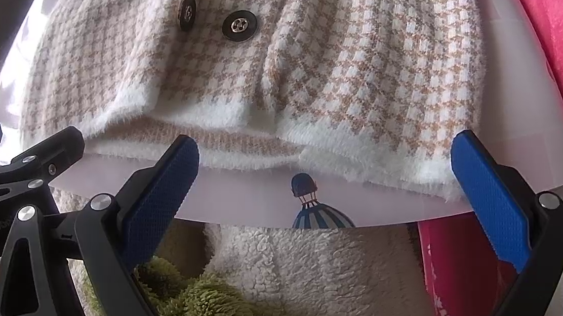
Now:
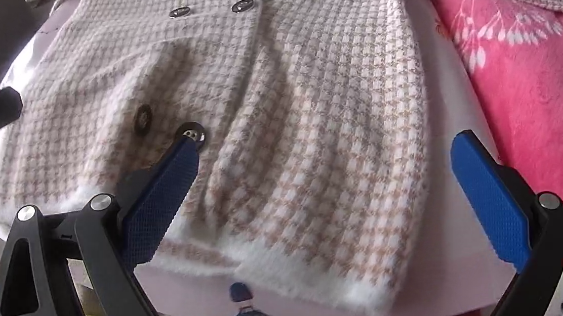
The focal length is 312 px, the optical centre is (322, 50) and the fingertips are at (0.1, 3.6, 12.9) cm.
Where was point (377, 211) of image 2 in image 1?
[439, 87]
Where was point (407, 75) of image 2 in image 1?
out of view
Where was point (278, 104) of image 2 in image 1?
out of view
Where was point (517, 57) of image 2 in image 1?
out of view
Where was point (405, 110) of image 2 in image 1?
out of view
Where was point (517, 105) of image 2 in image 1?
[554, 1]
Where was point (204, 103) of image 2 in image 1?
out of view
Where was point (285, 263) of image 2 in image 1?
[353, 142]
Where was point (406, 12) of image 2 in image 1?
out of view
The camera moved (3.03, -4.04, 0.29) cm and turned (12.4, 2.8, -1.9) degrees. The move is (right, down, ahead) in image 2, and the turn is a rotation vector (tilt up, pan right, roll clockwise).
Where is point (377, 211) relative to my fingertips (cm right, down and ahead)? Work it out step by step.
In image 1: (439, 87)
Lens distortion: too large to triangulate
Estimated depth ≈ 19.0 cm
Right of the camera ≈ 3.8 cm
Down from the camera ≈ 11.0 cm
From the fingertips = (right, down, depth) - fingertips = (3.8, 11.0, 19.0) - (0.1, 3.6, 12.9) = (3.7, 7.4, 6.1) cm
Between the fingers? no
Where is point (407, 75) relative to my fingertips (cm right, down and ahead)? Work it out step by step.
In image 1: out of view, so can't triangulate
Estimated depth ≈ 27.5 cm
Right of the camera ≈ 7.7 cm
Down from the camera ≈ 2.2 cm
From the fingertips = (right, down, depth) - fingertips = (7.7, 2.2, 27.5) - (0.1, 3.6, 12.9) = (7.6, -1.4, 14.6) cm
Between the fingers? no
